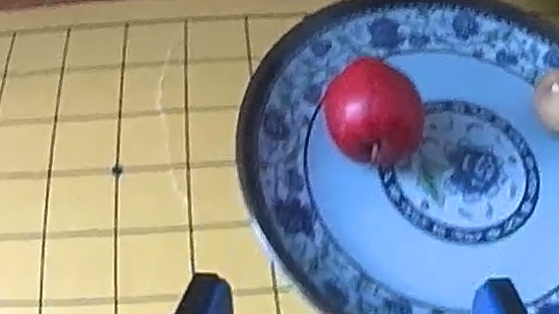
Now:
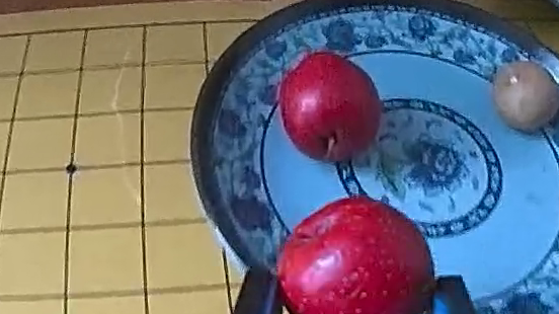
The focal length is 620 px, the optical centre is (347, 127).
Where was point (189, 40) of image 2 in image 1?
[231, 35]
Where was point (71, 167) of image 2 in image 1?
[117, 169]
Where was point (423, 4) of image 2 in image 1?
[467, 3]
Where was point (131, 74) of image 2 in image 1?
[173, 72]
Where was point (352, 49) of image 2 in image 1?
[396, 47]
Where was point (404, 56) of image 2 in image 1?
[447, 56]
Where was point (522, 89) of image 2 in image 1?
out of view
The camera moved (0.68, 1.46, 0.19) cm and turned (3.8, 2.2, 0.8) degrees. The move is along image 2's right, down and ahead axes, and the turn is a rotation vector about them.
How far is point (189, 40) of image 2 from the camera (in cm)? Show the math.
In image 1: (231, 35)
Lens distortion: small
Without the rotation = (231, 35) rotated by (-3.8, -2.2, -0.8) degrees = (206, 78)
Parallax in y = 78 - 40 = 38 px
Pixels from centre = 78 - 127 = -49 px
Depth = (focal length * move down - pixels from centre * move ahead) / parallax = (620 * 1.46 - (-49) * 0.19) / 38 = (905.2 - (-9.31)) / 38 = 914.51 / 38 = 24.1 cm
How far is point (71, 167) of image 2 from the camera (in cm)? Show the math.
In image 1: (117, 169)
Lens distortion: too large to triangulate
Estimated depth ≈ 18.7 cm
